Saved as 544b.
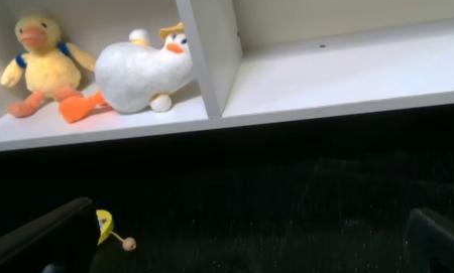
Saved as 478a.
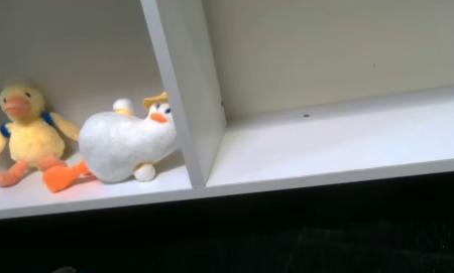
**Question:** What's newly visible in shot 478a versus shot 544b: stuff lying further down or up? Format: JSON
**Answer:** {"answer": "up"}

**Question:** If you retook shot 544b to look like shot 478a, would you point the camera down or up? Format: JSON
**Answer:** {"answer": "up"}

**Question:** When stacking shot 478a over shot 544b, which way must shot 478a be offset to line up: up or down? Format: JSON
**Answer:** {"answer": "up"}

